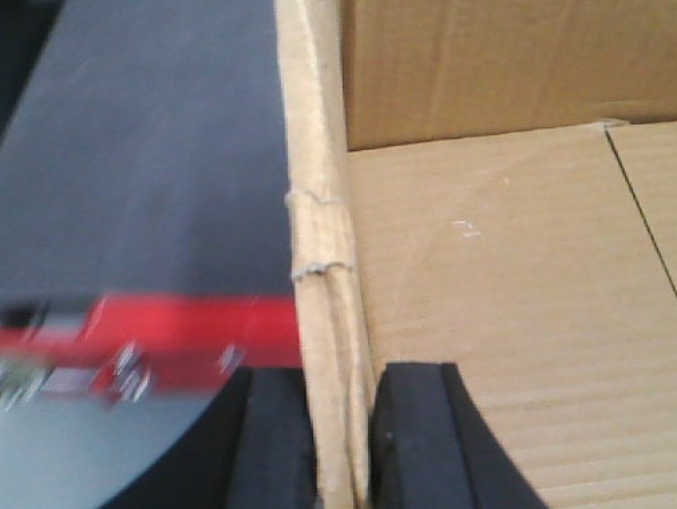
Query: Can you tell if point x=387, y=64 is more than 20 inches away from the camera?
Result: nope
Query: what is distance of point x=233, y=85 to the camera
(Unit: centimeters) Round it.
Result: About 65 centimeters from the camera.
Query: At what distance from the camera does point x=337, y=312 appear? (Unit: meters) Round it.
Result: That's 0.10 meters.
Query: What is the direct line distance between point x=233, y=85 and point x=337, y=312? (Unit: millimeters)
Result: My estimate is 584 millimeters.
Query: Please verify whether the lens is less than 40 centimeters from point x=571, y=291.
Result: yep
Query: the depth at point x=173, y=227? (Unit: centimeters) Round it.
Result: 55 centimeters, roughly.
